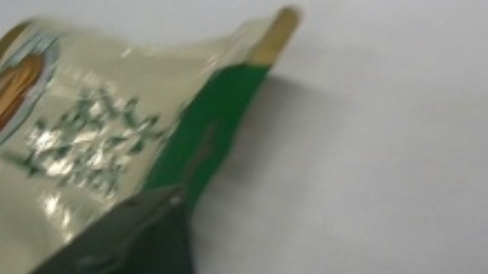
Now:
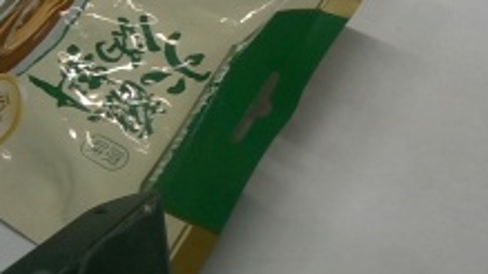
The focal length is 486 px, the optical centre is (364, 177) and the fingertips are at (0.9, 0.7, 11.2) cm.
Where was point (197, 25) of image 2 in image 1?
[150, 90]
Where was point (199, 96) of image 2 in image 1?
[155, 152]
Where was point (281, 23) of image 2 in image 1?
[218, 79]
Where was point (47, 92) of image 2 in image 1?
[17, 166]
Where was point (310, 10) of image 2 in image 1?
[240, 64]
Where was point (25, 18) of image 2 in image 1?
out of view
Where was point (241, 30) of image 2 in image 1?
[188, 90]
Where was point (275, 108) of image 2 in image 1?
[214, 150]
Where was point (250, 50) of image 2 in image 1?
[194, 105]
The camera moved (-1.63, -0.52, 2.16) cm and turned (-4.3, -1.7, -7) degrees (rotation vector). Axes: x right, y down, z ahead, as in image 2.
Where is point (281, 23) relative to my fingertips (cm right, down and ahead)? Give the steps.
Match in image 1: (218, 79)
Lens distortion: small
With the camera's turn undone = (218, 79) rotated by (4.3, 1.7, 7) degrees = (246, 25)
Disparity in x = 246 - 281 = -35 px
Pixels from centre = 246 - 364 = -118 px
Depth = (focal length × move right - pixels from centre × move ahead) / disparity = (486 × (-1.63) - (-118) × 2.16) / (-35) = (-792.18 - (-254.88)) / (-35) = -537.3 / (-35) = 15.4 cm
Right of the camera = (x - centre x) × depth / focal length = (281 - 364) × 15.4 / 486 = -2.6 cm
Down from the camera = (y - centre y) × depth / focal length = (23 - 177) × 15.4 / 486 = -4.9 cm
From the fingertips = (right, down, depth) - fingertips = (-2.6, -4.9, 15.4) - (0.9, 0.7, 11.2) = (-3.5, -5.6, 4.2) cm
Is that point where the fingertips would close? no
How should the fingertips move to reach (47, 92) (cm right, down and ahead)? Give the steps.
Match in image 1: (17, 166)
Lens distortion: small
With the camera's turn undone = (17, 166) rotated by (4.3, 1.7, 7) degrees = (42, 89)
Disparity in x = 42 - 47 = -5 px, too small to triangulate
Estimated depth ≈ 17.1 cm
Right of the camera = (x - centre x) × depth / focal length = (47 - 364) × 17.1 / 486 = -11.2 cm
Down from the camera = (y - centre y) × depth / focal length = (92 - 177) × 17.1 / 486 = -3.0 cm
From the fingertips = (right, down, depth) - fingertips = (-11.2, -3.0, 17.1) - (0.9, 0.7, 11.2) = (-12.1, -3.7, 5.9) cm
Is that point where the fingertips would close? no
